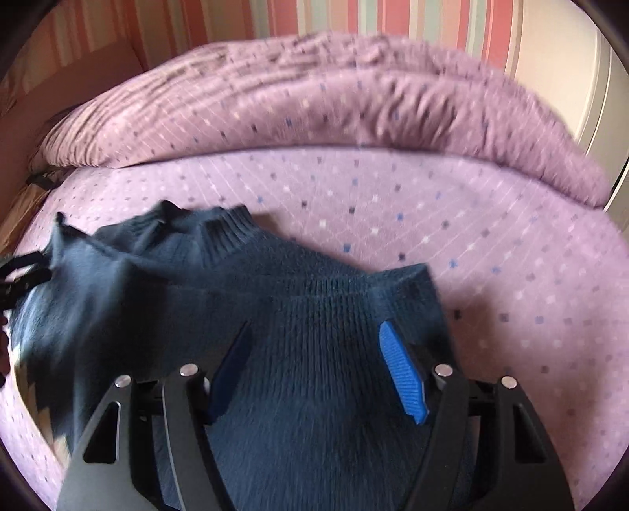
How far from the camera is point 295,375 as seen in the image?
0.420 ft

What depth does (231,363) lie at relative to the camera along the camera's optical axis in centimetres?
8.3

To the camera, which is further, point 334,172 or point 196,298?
point 334,172

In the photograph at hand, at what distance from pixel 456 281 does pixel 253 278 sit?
0.178 m

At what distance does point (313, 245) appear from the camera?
0.753 ft

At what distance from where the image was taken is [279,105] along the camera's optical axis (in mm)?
298

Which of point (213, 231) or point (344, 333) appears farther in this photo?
point (213, 231)

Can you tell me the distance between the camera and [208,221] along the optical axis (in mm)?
222

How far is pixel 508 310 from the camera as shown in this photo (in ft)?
0.562

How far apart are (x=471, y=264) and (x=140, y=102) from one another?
0.646m

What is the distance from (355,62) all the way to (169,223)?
1.383 ft

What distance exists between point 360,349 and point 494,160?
1.285 ft

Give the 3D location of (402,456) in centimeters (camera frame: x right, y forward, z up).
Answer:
(4.7, 9.1, -10.6)

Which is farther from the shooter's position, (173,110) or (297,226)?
(173,110)

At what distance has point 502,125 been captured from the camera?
0.253 metres

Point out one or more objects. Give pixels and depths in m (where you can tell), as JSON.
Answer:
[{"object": "dark navy knit sweater", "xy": [298, 298], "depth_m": 0.161}, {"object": "striped wall", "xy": [354, 19]}, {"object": "lilac diamond-patterned bed", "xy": [491, 244], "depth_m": 0.218}, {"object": "bunched duvet", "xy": [314, 98], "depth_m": 0.290}]

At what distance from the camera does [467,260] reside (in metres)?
0.208

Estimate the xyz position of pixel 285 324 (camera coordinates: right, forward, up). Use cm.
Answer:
(-1.8, 15.0, -4.2)
